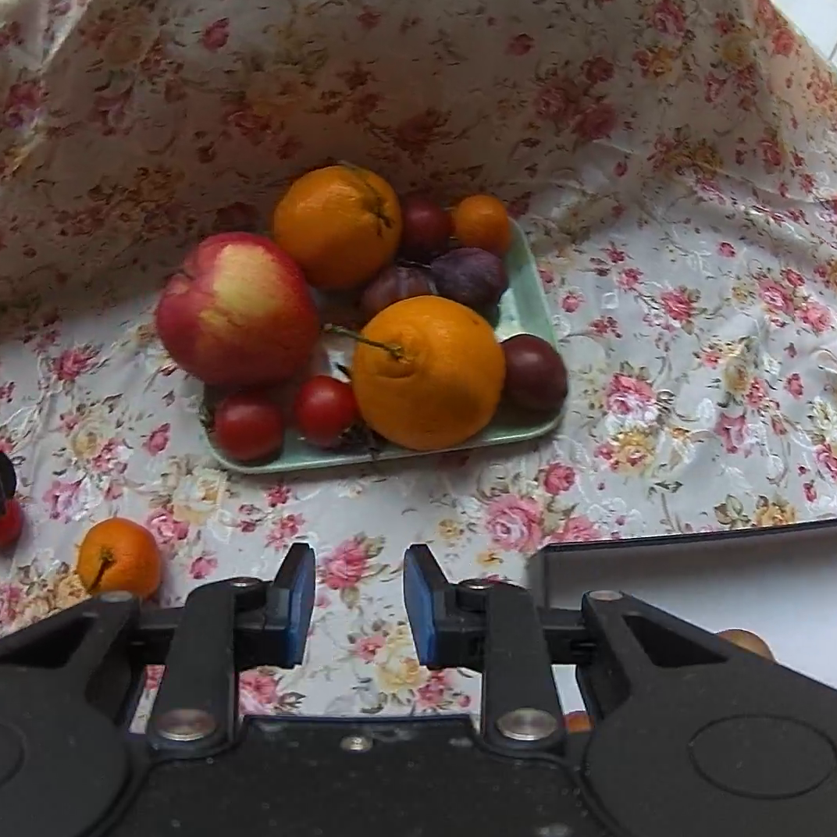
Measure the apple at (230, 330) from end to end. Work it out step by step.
Physical span ~ 6.7 cm
Edge pixels: (196, 375), (288, 256)
Apparent span = sqrt((288 - 196)**2 + (375 - 256)**2) = 150 px
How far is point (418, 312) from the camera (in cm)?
23.1
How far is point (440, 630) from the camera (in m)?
0.093
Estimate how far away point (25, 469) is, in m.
0.288
